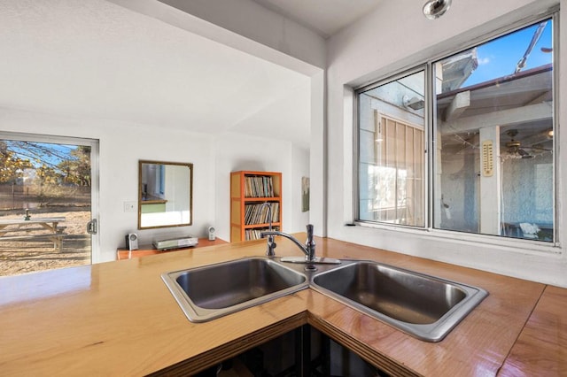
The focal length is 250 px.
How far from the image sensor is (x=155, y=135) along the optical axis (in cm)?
322

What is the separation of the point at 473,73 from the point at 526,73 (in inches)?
7.9

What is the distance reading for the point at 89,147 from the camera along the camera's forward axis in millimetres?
2863

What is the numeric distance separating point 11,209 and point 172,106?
188 cm

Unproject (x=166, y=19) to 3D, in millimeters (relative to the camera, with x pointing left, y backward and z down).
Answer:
(529, -1153, -767)

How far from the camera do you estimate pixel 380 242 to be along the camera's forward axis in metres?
1.41

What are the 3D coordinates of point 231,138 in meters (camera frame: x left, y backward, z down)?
(0.76, -3.73, -0.74)

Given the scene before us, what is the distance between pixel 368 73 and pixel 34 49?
76.4 inches

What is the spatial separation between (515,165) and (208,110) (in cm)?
243

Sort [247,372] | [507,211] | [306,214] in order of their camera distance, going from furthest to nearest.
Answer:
[306,214] → [507,211] → [247,372]

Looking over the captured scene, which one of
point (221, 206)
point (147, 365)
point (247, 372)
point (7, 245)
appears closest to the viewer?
point (147, 365)

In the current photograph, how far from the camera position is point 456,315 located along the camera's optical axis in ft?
2.21

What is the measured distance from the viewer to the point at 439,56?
1268 millimetres

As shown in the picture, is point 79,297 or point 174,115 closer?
point 79,297

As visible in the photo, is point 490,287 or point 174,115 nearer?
point 490,287

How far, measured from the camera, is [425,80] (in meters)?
1.35

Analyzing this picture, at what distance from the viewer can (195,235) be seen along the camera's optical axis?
3.54 metres

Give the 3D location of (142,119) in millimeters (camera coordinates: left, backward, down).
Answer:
(1617, -2906, -786)

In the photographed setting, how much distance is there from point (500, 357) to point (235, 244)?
1245 mm

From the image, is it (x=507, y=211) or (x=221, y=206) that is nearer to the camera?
(x=507, y=211)

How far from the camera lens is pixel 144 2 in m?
1.05

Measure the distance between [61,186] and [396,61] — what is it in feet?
11.0

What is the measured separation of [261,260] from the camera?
1.22m
